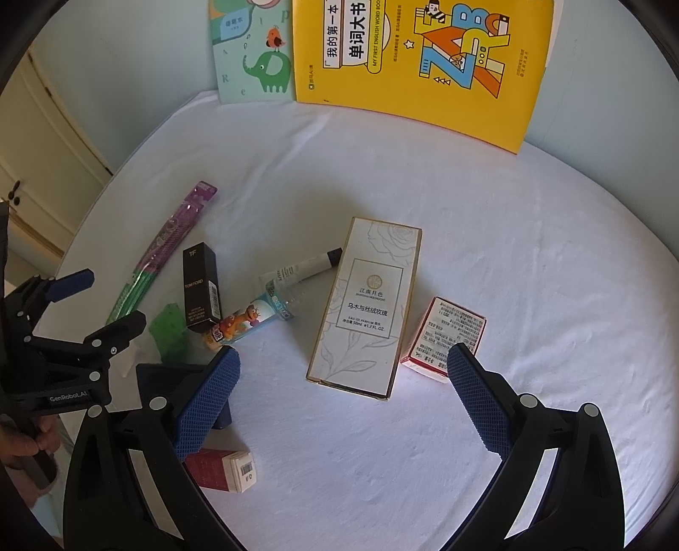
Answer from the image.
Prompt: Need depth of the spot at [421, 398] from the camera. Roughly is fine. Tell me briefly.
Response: The spot at [421, 398] appears at a camera distance of 17 centimetres.

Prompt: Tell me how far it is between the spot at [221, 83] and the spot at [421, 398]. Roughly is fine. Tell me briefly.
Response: From the spot at [221, 83] to the spot at [421, 398] it is 55 centimetres.

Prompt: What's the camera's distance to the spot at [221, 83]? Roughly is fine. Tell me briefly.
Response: The distance between the lens and the spot at [221, 83] is 34 centimetres.

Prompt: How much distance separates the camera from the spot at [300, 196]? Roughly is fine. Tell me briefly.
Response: The spot at [300, 196] appears at a camera distance of 25 centimetres.

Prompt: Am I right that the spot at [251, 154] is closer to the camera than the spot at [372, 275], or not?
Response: No

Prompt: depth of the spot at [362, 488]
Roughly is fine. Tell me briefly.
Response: Measured from the camera, the spot at [362, 488] is 14 centimetres away.

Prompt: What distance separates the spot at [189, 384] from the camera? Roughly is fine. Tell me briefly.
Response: Along the camera's viewing axis, the spot at [189, 384] is 8 centimetres out.

